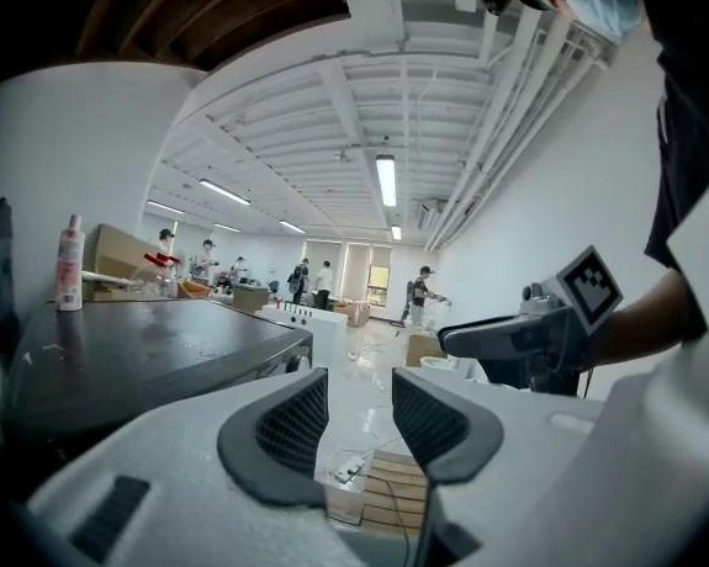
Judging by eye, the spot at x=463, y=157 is one hundred fifty-seven centimetres from the camera.
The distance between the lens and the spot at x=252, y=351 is thirty-three centimetres.
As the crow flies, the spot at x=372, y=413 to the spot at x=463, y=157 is two hundred eighty-five centimetres.
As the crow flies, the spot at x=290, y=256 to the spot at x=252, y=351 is four hundred seventy-three centimetres.
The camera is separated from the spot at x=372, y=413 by one hundred sixty-eight centimetres.
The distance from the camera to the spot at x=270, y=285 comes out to four hundred seventy-three centimetres.
